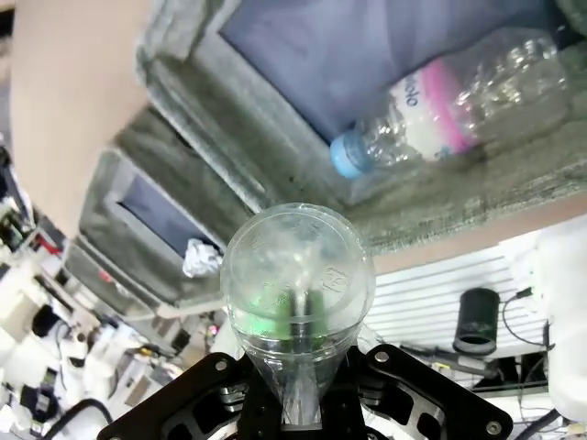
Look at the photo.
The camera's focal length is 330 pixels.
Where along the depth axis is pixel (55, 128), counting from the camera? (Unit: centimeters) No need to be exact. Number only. 43
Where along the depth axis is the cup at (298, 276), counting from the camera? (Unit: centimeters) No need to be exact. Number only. 9
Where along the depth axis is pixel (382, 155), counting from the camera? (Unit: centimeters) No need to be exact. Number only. 22
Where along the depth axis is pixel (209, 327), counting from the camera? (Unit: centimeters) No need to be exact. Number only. 242
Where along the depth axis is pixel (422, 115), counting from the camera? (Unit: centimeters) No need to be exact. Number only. 17
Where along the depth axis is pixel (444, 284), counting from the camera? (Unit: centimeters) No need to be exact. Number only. 55
